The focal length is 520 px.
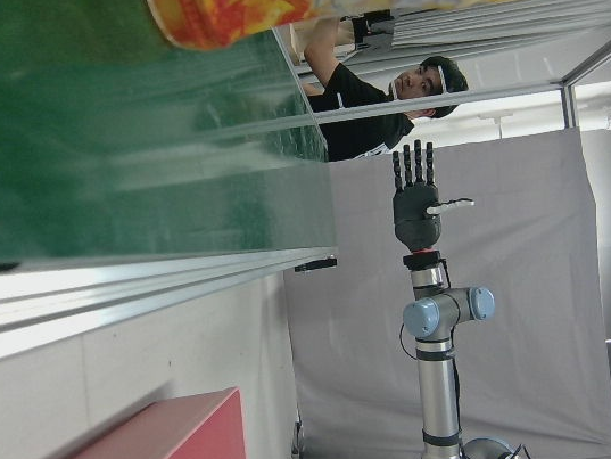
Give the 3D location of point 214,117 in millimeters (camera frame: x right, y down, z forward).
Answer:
(-54, -66, 308)

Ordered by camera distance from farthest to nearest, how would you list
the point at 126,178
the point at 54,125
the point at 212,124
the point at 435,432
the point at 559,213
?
the point at 559,213 > the point at 435,432 > the point at 212,124 > the point at 126,178 > the point at 54,125

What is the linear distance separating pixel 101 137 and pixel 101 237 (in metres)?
0.033

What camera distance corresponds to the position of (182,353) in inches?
29.76

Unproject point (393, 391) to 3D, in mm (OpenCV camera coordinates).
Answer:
(266, 492, 1606)

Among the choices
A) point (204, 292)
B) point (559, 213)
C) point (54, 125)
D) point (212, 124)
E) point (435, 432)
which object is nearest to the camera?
point (54, 125)

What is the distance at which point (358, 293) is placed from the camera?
163.2 centimetres

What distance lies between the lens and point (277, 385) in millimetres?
1394

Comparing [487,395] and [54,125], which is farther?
[487,395]

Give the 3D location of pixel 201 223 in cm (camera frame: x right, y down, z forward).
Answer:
(-5.2, -0.3, 26.3)

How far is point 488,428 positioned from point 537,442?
0.462ft

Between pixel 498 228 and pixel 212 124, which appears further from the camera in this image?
pixel 498 228

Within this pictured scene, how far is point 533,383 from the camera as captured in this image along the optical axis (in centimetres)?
155.1

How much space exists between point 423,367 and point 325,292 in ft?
1.798

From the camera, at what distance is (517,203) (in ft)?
5.196

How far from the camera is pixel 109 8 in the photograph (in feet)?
0.606

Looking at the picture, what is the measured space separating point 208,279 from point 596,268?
1.565 m

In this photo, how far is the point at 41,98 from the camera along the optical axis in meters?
0.138

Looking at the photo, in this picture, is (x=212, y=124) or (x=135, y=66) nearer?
(x=135, y=66)

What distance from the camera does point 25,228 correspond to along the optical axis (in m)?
0.127

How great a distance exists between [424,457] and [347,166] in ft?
2.831

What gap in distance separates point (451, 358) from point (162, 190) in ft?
3.419

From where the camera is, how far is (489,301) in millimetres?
1197
